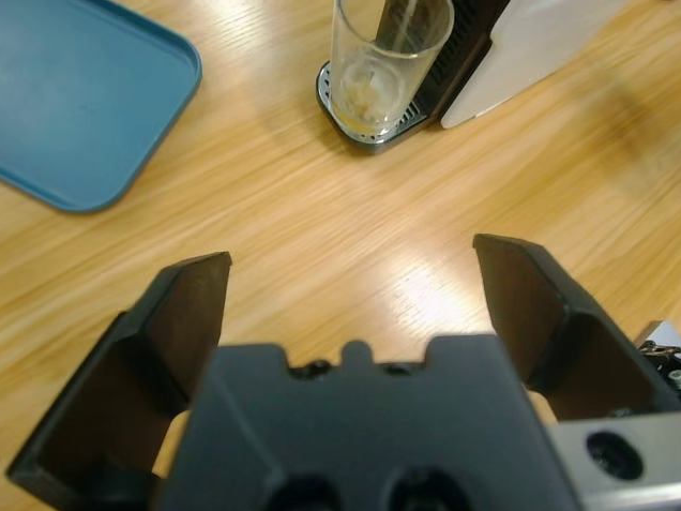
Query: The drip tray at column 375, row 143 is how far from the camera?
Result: ~0.270 meters
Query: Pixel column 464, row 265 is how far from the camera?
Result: ~0.282 meters
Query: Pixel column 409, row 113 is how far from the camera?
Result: ~0.277 meters
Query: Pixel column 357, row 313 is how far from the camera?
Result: ~0.259 meters
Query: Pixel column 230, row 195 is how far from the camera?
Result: ~0.262 meters
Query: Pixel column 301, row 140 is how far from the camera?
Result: ~0.282 meters
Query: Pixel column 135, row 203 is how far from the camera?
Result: ~0.249 meters
